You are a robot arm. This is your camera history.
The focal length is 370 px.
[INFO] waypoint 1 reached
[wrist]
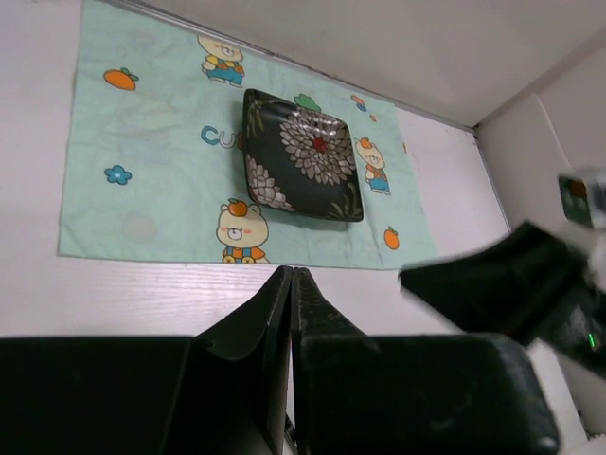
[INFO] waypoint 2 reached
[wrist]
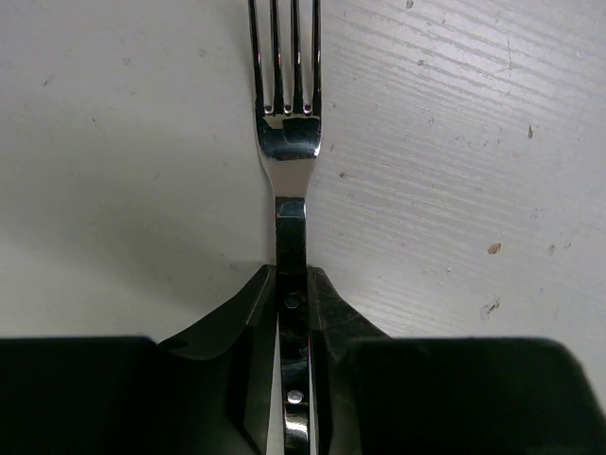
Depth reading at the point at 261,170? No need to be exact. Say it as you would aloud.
Five inches
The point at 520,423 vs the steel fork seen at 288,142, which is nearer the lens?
The point at 520,423
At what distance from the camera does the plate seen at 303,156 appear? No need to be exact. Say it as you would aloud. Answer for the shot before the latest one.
Twenty-two inches
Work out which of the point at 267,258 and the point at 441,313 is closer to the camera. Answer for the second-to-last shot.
The point at 441,313
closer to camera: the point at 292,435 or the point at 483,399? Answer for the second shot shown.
The point at 483,399
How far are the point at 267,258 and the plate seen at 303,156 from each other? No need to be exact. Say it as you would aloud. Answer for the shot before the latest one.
Seven inches
